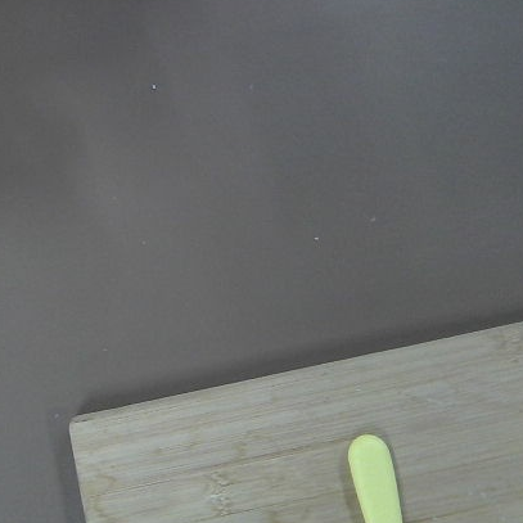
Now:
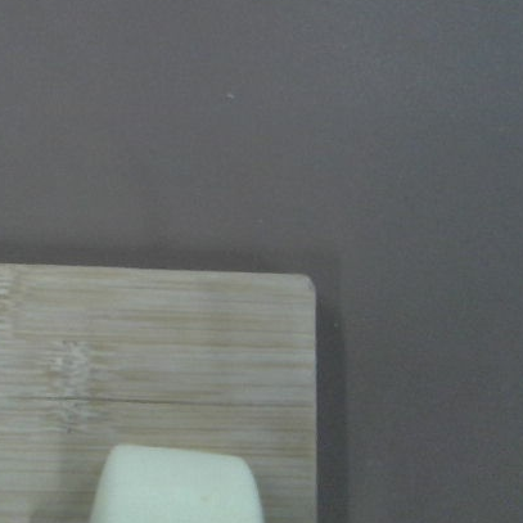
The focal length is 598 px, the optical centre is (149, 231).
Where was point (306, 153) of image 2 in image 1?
out of view
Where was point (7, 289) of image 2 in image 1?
[518, 338]
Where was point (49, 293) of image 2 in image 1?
out of view
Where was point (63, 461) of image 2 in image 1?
out of view
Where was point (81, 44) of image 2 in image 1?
[487, 208]
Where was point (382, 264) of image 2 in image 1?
out of view
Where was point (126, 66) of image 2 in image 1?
[512, 214]
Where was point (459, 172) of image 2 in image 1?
out of view
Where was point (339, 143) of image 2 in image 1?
out of view
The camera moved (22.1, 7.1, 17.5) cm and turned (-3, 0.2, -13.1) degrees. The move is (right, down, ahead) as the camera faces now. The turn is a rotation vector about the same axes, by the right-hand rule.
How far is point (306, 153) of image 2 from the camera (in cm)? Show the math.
Same point in image 1: out of view, so can't triangulate
Depth by eye ≈ 18.0 cm
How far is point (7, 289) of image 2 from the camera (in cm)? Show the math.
Same point in image 1: (518, 338)
Lens distortion: small
With the camera's turn undone = (518, 338) rotated by (3, -0.2, 13.1) degrees = (481, 385)
Parallax in x = 481 - 7 = 474 px
Pixels from centre = 481 - 149 = 332 px
Depth = (focal length × move right - pixels from centre × move ahead) / parallax = (598 × 22.1 - 332 × 17.5) / 474 = (13215.8 - 5810) / 474 = 7405.8 / 474 = 15.6 cm
